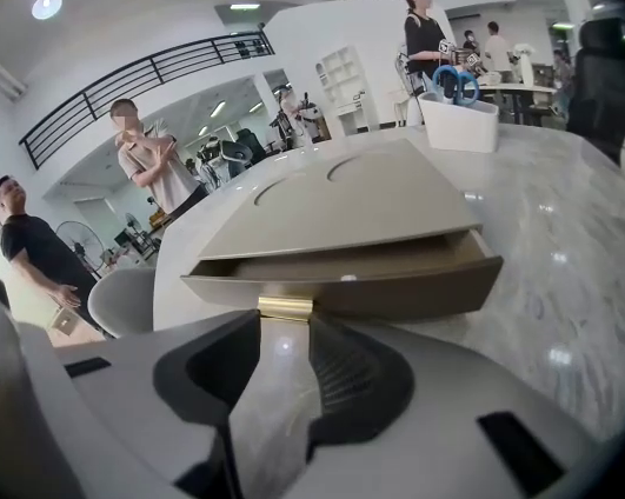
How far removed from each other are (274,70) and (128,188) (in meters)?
6.412

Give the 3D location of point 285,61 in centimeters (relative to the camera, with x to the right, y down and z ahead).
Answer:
(-53.7, -466.9, 294.0)

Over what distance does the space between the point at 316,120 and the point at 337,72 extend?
3.986 feet

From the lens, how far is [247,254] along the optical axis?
0.466ft

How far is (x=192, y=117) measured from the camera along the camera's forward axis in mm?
3323

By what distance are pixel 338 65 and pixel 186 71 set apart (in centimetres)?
330.2

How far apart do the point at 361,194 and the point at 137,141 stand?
1.337 metres

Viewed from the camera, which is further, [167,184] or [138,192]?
[138,192]

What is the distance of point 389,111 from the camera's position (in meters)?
2.908

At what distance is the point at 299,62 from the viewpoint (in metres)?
2.832

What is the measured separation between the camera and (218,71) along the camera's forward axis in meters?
2.331

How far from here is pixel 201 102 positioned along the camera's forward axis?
9.469ft

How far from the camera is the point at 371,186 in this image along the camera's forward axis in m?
0.152

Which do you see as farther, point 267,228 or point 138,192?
point 138,192

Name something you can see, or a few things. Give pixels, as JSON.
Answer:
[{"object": "small gold handle", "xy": [285, 306]}]

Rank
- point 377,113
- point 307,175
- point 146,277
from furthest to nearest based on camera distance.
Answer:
1. point 377,113
2. point 146,277
3. point 307,175

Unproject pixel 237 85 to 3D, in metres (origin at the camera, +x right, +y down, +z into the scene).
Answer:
(-1.808, -4.095, 3.046)

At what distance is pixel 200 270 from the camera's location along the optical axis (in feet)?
0.494
